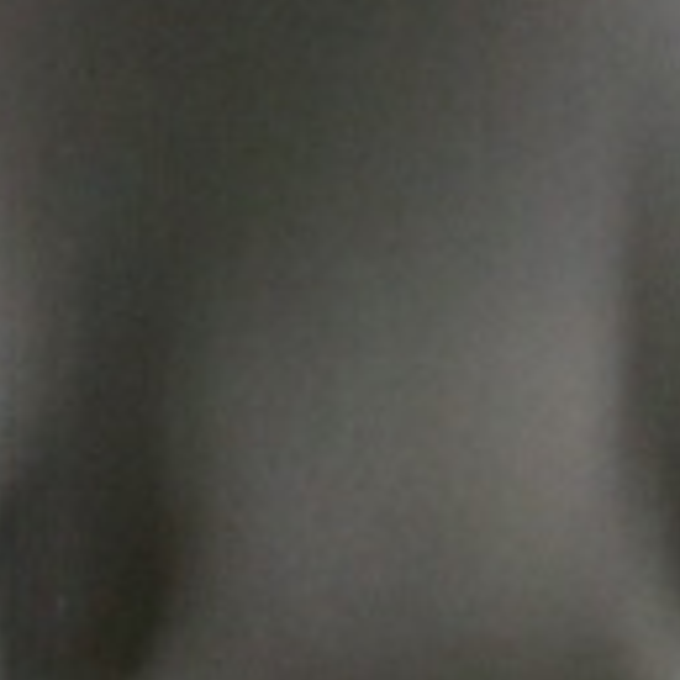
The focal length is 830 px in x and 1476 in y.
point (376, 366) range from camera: 8.5 cm
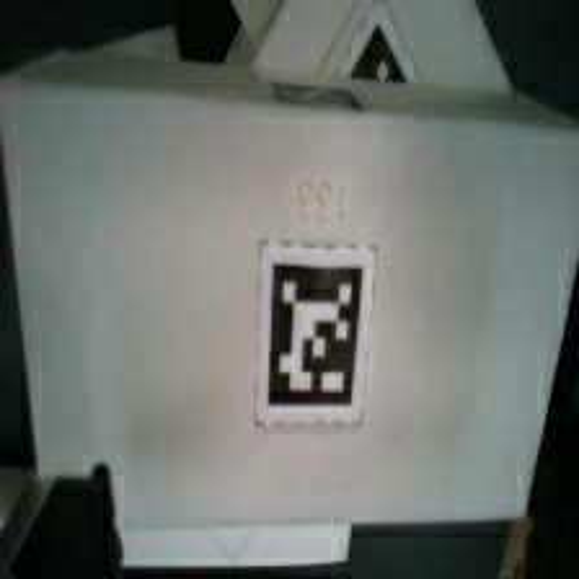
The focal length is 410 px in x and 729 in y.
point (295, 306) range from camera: 8.9 cm
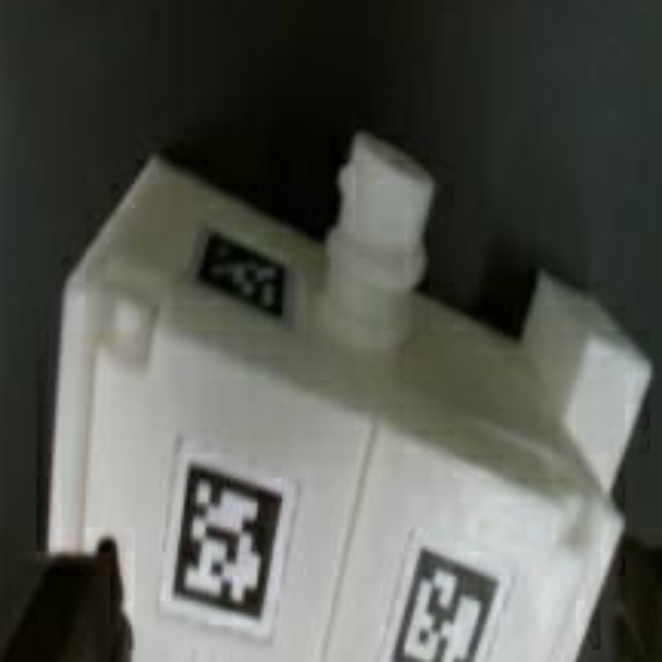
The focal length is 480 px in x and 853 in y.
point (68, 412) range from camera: 9.5 cm
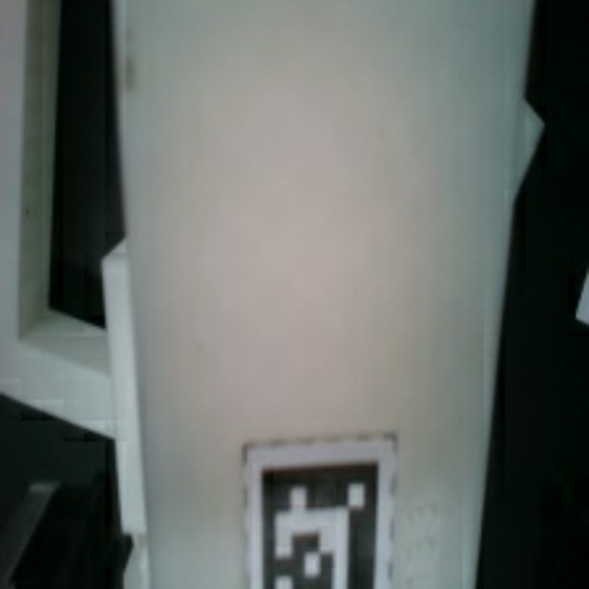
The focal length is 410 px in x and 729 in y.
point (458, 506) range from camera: 7.1 cm
